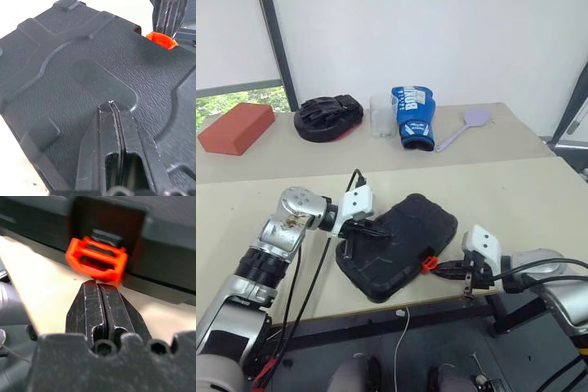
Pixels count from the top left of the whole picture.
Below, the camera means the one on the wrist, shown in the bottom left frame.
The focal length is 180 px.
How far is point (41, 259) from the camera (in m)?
0.16
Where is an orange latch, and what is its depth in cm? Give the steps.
Pixel: (98, 259)
Endpoints: (66, 250), (124, 268)
Span in the image = √((124 − 66)² + (268 − 250)²) = 61 px
True span ≈ 2.7 cm
Depth = focal length × true span ÷ span in the image = 180 × 2.7 ÷ 61 = 8.0 cm
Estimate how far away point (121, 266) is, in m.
0.08
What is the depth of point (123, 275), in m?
0.09
